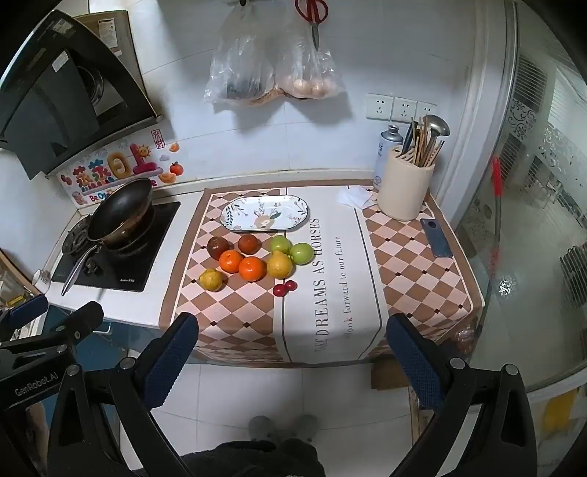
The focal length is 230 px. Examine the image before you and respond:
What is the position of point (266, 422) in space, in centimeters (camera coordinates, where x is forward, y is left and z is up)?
(89.4, 12.8, -87.4)

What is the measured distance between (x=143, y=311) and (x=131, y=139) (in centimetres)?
64.2

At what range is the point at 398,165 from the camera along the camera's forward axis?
21.54 inches

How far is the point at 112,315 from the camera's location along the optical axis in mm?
515

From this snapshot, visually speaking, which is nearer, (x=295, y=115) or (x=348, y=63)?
(x=348, y=63)

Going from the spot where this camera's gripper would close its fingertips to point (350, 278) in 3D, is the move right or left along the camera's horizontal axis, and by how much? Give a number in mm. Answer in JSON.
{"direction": "right", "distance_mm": 148}

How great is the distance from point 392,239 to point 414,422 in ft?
3.444

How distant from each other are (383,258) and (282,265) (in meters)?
0.279

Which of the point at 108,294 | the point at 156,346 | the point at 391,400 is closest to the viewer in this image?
the point at 156,346

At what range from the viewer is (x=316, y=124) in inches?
26.04

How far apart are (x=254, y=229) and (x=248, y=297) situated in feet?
0.697

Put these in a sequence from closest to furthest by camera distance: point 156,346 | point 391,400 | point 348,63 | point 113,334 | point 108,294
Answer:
point 156,346 < point 348,63 < point 108,294 < point 113,334 < point 391,400

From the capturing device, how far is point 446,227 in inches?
25.02

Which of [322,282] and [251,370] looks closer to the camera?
[322,282]

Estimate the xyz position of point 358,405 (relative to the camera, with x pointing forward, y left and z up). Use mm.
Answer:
(947, -352, -819)

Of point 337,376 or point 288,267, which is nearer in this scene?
point 288,267

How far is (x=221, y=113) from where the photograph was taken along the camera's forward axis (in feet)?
2.020

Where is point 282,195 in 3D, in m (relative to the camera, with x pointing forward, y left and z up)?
(0.780, 0.031, 0.187)

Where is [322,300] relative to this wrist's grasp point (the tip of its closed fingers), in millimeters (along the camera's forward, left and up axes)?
(395, -72, -84)

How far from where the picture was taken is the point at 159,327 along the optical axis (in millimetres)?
506

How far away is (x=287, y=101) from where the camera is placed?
1.954ft

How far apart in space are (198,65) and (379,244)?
2.535ft

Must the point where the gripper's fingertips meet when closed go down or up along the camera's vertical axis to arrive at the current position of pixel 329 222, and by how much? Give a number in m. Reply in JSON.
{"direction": "up", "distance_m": 0.118}

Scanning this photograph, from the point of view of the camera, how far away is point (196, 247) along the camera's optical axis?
659mm

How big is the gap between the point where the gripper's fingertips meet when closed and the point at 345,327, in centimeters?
39.5

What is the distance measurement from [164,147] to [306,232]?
0.618 meters

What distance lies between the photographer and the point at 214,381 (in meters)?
1.069
